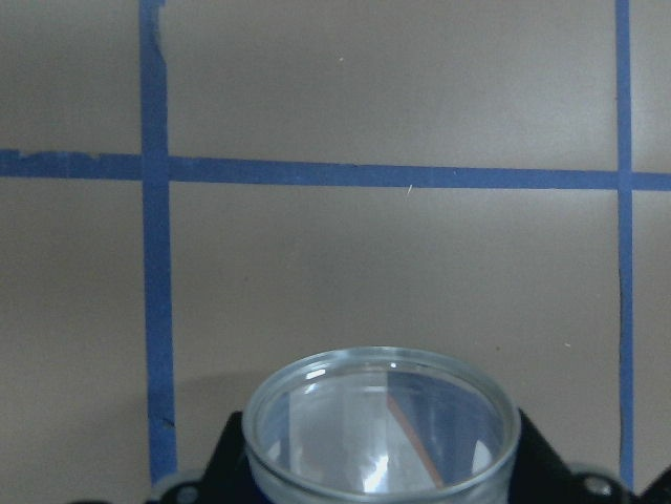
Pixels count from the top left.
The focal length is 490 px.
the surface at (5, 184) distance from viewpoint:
7in
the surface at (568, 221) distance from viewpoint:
10in
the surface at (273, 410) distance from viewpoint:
7in
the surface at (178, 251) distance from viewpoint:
8in
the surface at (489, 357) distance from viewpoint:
10in
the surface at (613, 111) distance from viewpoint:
10in
